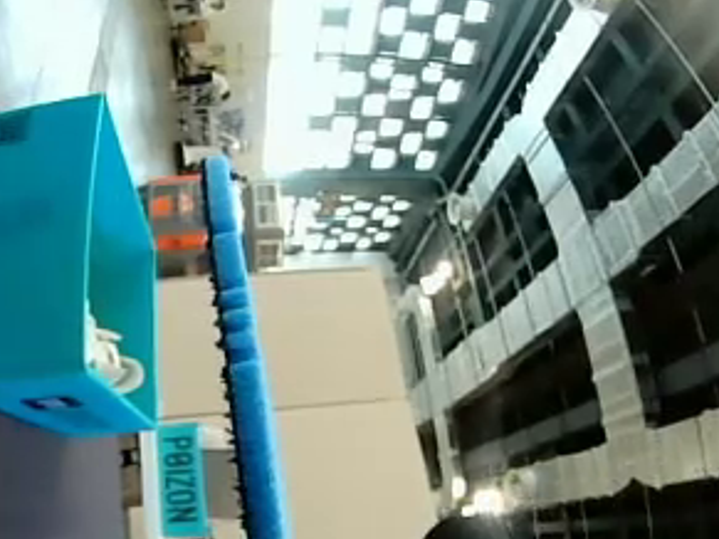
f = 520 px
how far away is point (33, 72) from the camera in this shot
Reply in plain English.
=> I'd say 2.4 metres.
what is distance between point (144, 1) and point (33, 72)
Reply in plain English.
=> approx 3.9 metres
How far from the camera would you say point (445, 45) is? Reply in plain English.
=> The depth is 7.5 metres.
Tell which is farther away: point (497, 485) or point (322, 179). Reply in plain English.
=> Point (322, 179), it's more distant.
